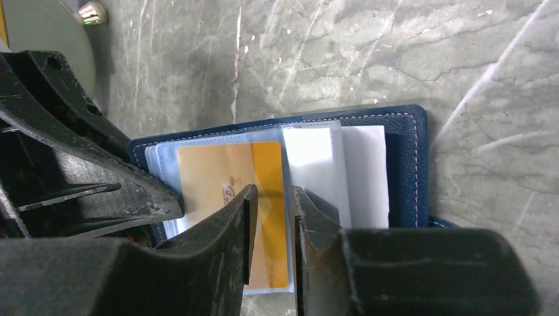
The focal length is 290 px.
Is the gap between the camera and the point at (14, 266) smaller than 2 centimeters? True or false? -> false
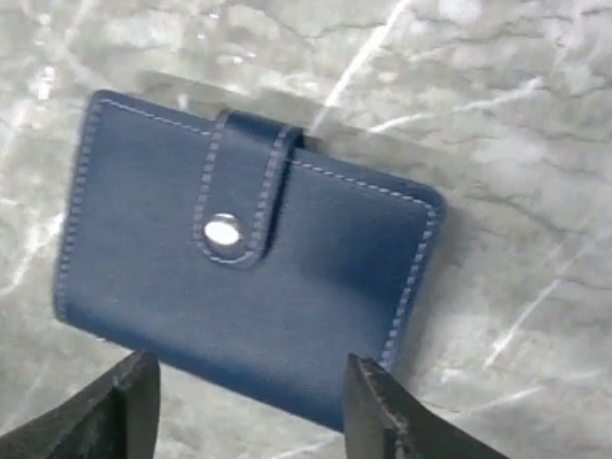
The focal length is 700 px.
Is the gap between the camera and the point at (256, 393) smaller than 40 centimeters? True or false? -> true
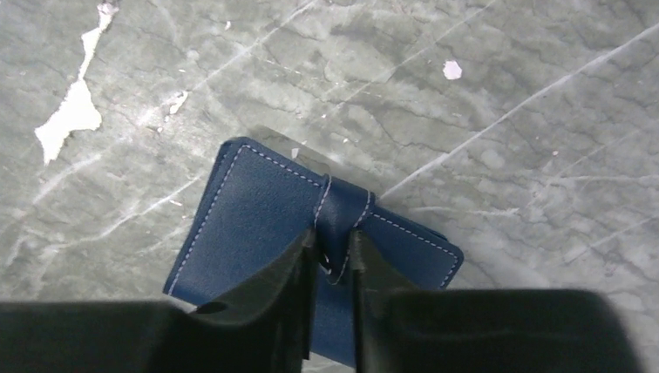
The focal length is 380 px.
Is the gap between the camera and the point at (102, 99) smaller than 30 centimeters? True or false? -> true
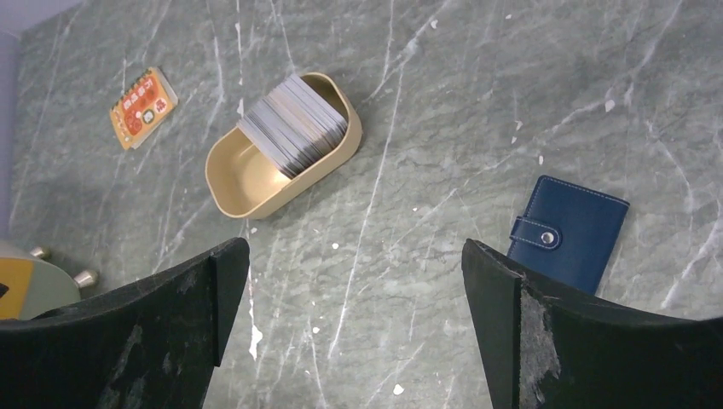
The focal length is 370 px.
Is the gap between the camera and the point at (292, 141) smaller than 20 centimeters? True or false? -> false
